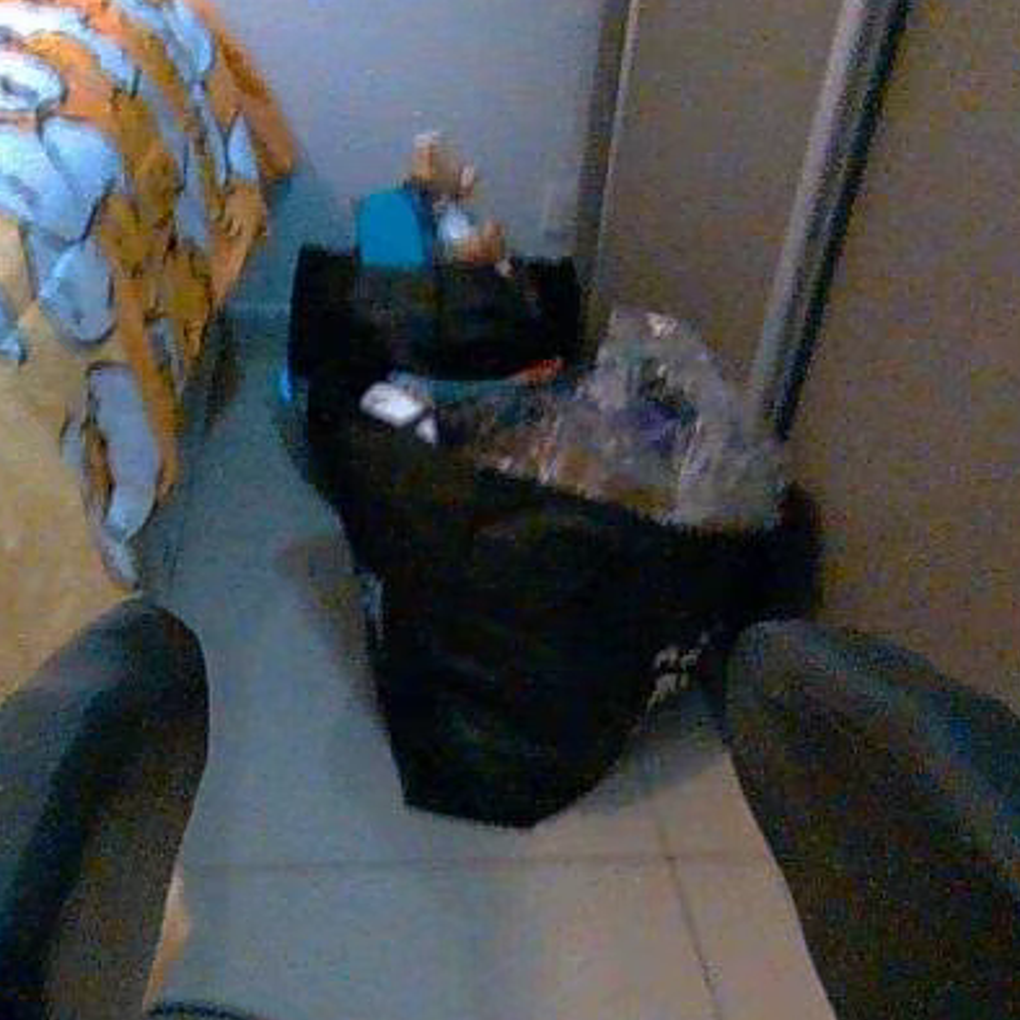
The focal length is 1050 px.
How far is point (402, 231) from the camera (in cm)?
126.9
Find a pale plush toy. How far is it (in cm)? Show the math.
Location: (438, 172)
Opposite edges: (424, 133), (482, 263)
Size in the image = sqrt((482 - 424)^2 + (263 - 133)^2) = 142 px
Real size: about 17.3 cm
Distance = focal length * real size / size in the image = 1050 * 17.3 / 142 = 127.9 cm
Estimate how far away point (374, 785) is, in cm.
96.4
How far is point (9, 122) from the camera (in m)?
0.747
